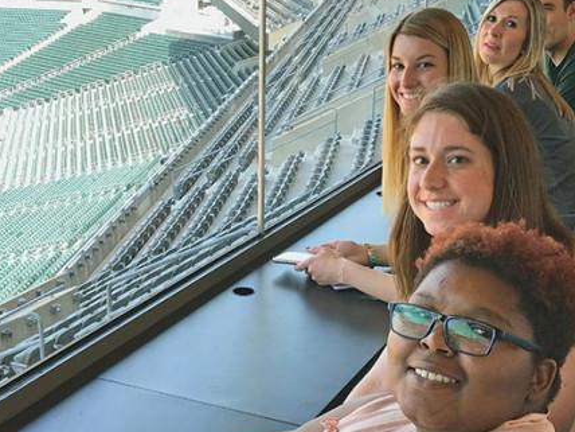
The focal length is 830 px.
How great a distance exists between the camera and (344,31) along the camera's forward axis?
4183 millimetres

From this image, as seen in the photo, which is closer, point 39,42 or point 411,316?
point 411,316

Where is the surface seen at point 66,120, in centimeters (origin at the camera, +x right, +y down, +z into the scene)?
(-131, -57, 490)

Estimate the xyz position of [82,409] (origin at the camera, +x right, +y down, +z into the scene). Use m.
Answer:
(-0.29, 0.28, 1.19)

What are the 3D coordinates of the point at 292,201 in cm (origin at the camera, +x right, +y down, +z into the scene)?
(1, -4, 224)

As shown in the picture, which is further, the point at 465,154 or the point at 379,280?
the point at 379,280

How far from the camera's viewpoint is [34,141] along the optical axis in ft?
16.2

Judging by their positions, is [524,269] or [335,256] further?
[335,256]

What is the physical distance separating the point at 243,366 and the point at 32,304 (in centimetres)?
82

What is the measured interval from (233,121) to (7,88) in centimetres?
222

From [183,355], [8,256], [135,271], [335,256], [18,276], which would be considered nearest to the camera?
[183,355]

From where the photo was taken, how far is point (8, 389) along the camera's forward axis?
118 centimetres

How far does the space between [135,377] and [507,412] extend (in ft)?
2.47

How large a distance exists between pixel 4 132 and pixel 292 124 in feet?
5.05

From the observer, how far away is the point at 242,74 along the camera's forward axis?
2.27 m

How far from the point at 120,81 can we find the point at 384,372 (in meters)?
3.45

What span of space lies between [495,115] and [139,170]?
10.3 ft

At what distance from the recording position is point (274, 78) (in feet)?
7.56

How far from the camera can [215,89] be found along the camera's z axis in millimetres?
3551

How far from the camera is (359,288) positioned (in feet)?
5.12

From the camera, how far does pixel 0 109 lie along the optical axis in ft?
15.3

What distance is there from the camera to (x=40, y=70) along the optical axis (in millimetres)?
4552

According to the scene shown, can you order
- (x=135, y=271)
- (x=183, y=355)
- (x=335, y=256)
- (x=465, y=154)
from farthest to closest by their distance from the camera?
(x=135, y=271) > (x=335, y=256) > (x=183, y=355) > (x=465, y=154)
